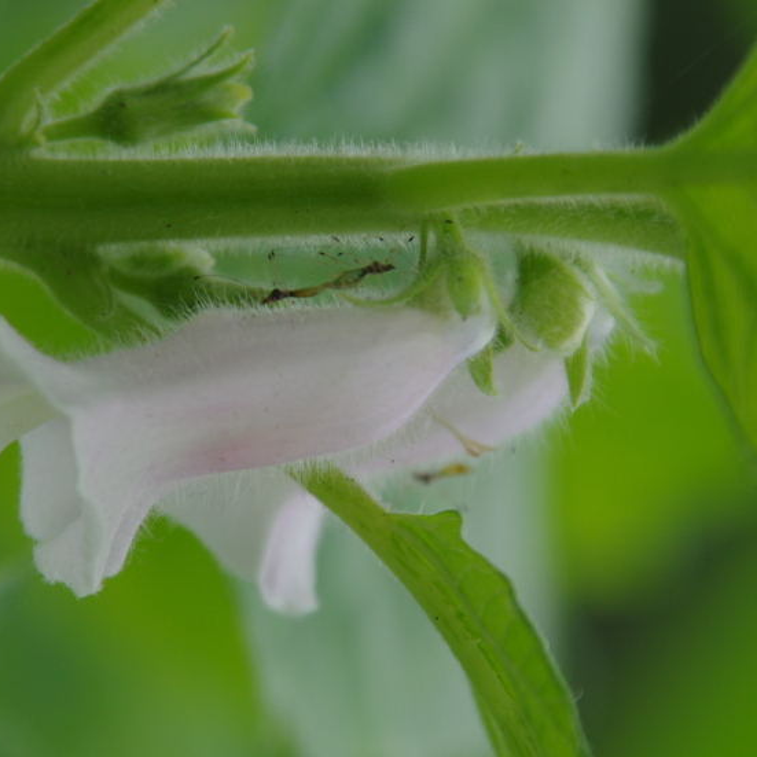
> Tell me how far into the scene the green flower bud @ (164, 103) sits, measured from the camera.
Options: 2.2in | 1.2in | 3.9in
3.9in
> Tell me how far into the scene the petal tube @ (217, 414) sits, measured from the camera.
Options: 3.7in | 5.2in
3.7in
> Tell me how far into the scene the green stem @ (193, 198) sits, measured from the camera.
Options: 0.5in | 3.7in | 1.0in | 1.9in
3.7in
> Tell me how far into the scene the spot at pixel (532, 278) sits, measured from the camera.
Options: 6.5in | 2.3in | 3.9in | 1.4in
3.9in
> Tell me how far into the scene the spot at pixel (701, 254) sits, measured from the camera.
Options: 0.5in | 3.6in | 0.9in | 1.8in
3.6in
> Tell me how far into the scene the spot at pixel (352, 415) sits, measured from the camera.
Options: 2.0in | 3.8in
3.8in
